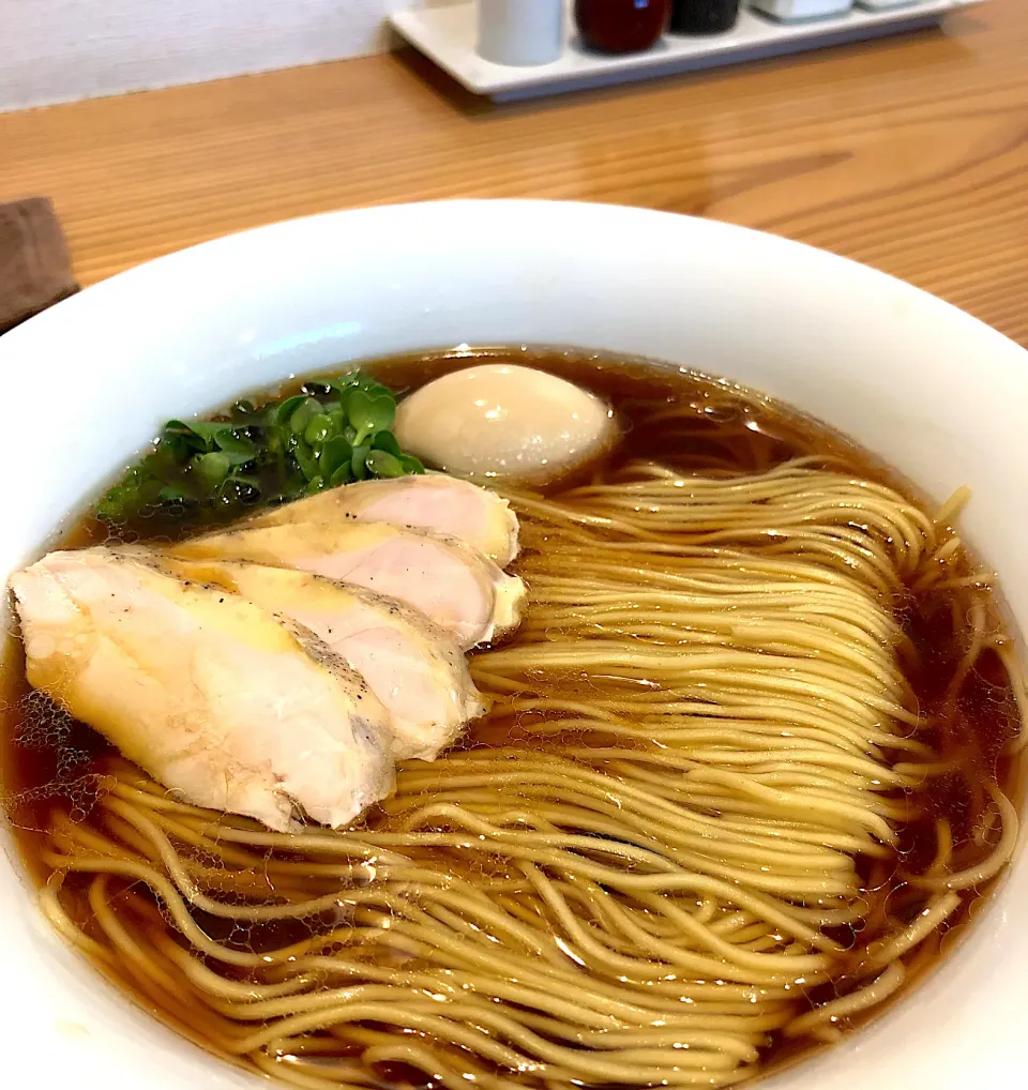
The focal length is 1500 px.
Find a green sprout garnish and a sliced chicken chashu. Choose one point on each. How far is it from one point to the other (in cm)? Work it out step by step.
Green sprout garnish: pixel (266, 453), depth ≈ 34.0 cm
Sliced chicken chashu: pixel (203, 689), depth ≈ 27.6 cm
Difference across the image ≈ 4.7 cm
Depth difference = 34.0 − 27.6 = 6.4 cm
Distance = √(difference across the image² + depth difference²) = √(4.7² + 6.4²) = 7.9 cm
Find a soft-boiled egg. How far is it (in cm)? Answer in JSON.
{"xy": [502, 424], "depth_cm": 34.4}
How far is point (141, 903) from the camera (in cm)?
27.2
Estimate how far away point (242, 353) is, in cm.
34.4
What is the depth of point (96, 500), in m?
0.32
